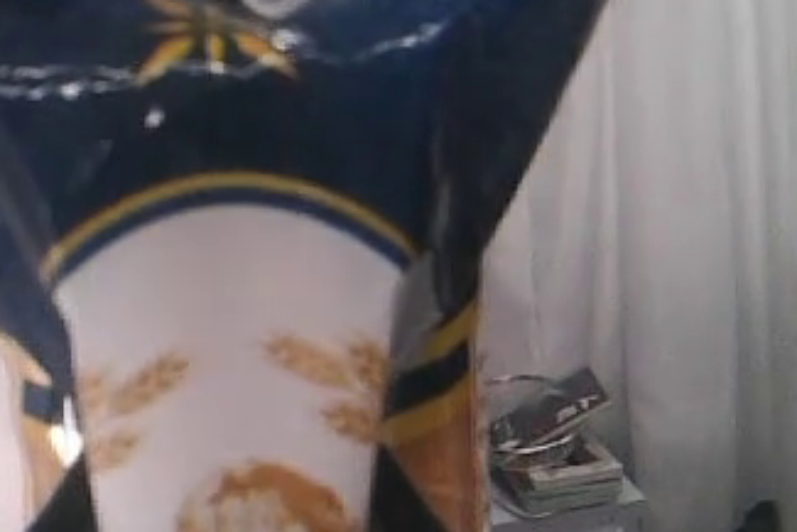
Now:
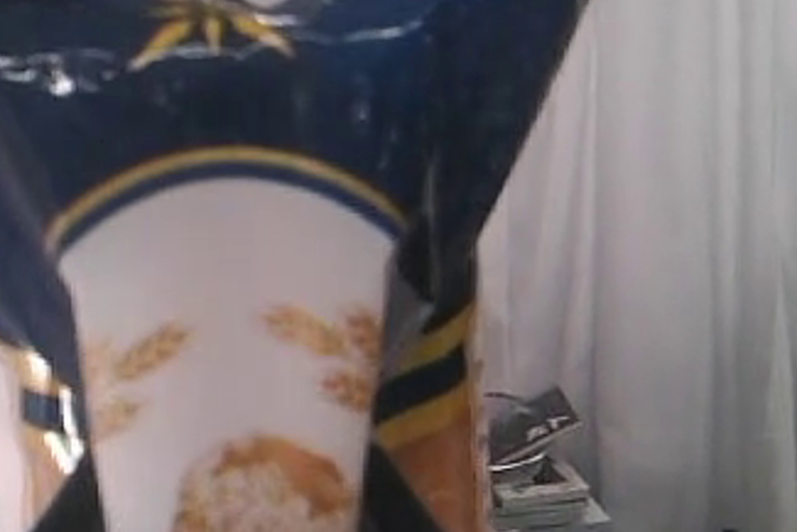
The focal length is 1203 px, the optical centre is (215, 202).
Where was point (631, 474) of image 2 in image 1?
[663, 451]
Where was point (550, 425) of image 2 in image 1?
[580, 405]
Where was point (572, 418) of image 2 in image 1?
[602, 397]
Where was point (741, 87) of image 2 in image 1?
[758, 56]
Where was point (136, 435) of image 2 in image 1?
moved
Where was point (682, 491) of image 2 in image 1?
[716, 466]
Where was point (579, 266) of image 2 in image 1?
[602, 244]
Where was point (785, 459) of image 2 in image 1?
out of view
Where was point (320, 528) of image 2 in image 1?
moved
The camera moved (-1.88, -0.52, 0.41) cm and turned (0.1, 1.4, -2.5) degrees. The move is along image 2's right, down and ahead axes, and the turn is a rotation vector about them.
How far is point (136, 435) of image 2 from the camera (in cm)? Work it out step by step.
Match in image 1: it moved, so can't triangulate
Depth by eye ≈ 9.0 cm
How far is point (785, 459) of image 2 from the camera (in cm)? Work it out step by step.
Match in image 1: out of view, so can't triangulate
Depth by eye ≈ 204.9 cm
